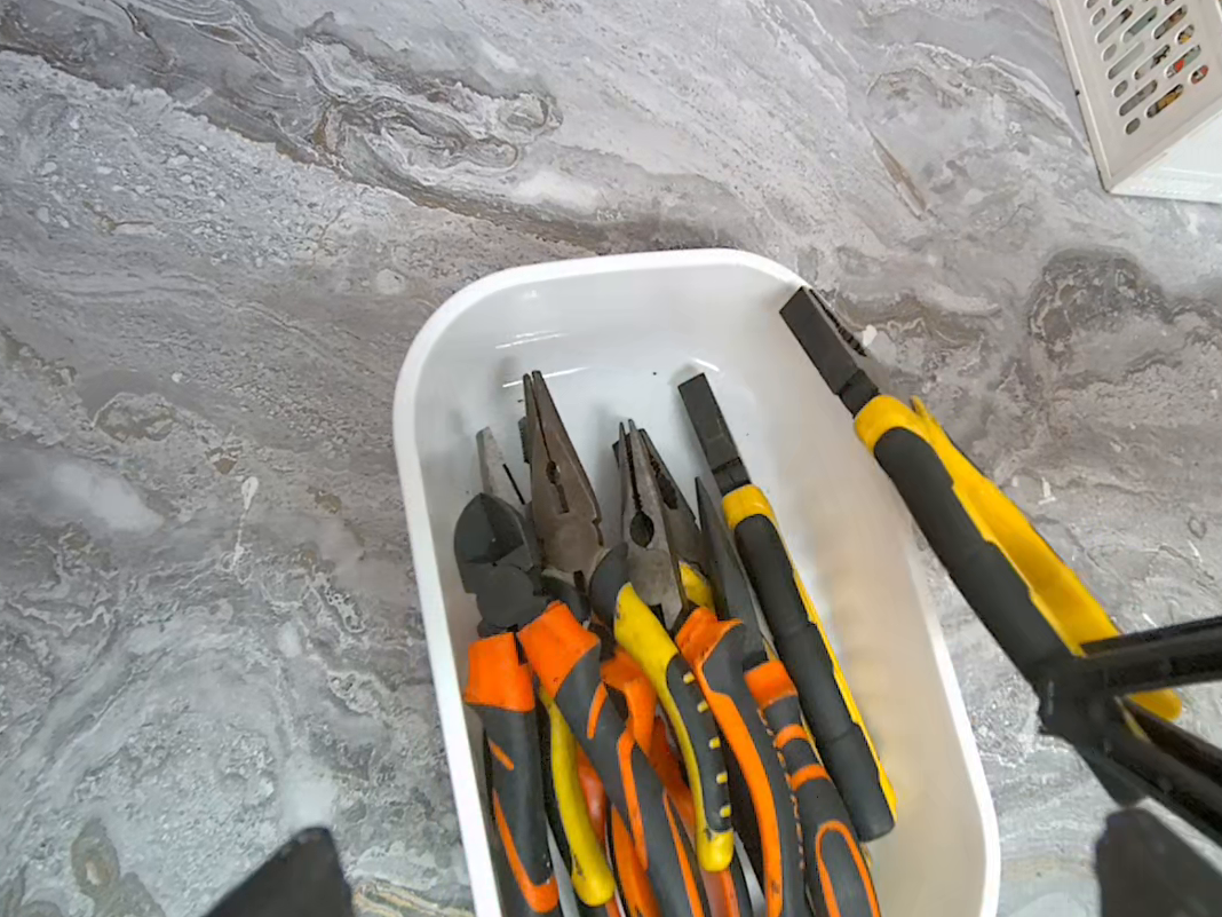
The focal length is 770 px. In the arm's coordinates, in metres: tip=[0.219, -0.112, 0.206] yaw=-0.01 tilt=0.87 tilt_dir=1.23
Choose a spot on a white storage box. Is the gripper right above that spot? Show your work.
White storage box: at (617, 325)
Going straight down, the gripper lands at: (545, 765)
Gap right in the image ≈ 0.021 m
Gap up in the image ≈ 0.142 m
Image right, in the arm's axes = (cos(yaw), sin(yaw)) = (cos(-0.01), sin(-0.01)) = (1.000, -0.010)
Image up, in the arm's axes = (-sin(yaw), cos(yaw)) = (0.010, 1.000)
Move = gap right · image right + gap up · image up = 0.021 · (1.000, -0.010) + 0.142 · (0.010, 1.000) = (0.022, 0.142) m
New position = tip + move = (0.219, -0.112) + (0.022, 0.142) = (0.241, 0.030) m
Length of the move = √(0.022² + 0.142²) = 0.144 m
Lined up (within 0.02 m)? 0.144 ≥ 0.02, so no
